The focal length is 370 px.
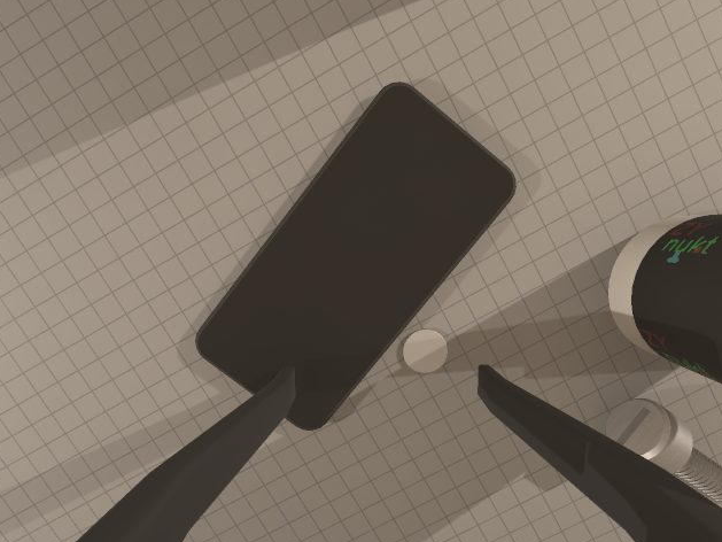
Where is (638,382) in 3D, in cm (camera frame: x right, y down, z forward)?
(13.7, 5.5, 18.1)

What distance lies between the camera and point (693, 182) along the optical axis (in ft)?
0.554

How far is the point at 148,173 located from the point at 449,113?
14.0 cm

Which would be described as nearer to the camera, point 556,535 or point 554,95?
point 554,95

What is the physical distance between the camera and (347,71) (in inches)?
6.40

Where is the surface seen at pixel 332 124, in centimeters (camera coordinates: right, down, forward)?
(-1.3, -6.6, 16.5)

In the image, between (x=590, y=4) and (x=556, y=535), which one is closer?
(x=590, y=4)

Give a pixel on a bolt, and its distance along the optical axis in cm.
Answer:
[666,446], 15.2 cm

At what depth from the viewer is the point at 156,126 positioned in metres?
0.165

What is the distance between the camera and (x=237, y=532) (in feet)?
0.624

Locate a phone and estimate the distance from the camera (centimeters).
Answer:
(357, 254), 16.4 centimeters

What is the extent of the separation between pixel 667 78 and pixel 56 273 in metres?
0.295

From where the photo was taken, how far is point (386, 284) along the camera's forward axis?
0.545ft

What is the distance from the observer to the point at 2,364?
179 mm

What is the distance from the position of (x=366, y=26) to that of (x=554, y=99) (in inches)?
3.54

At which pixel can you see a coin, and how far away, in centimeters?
[425, 350], 17.6 centimeters

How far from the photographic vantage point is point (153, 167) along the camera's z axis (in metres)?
0.167

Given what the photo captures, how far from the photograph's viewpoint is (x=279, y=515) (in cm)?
18.9

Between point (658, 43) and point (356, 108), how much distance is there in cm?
13.6
